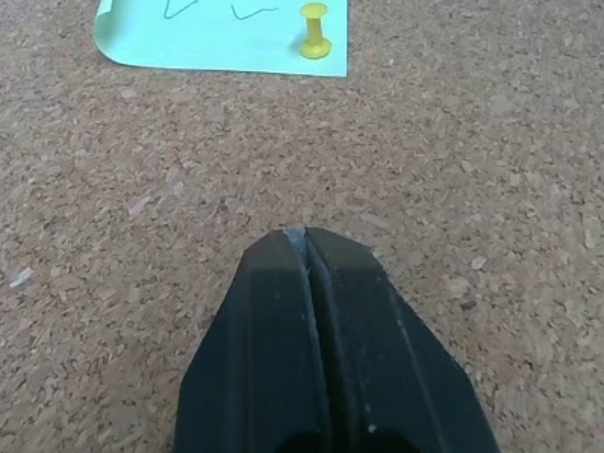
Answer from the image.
true distance point 226,214 to the green note at 218,15 - 72 mm
Euclidean the yellow pushpin at 315,32–point 509,171 - 59 mm
measured depth of point 28,147 - 125 mm
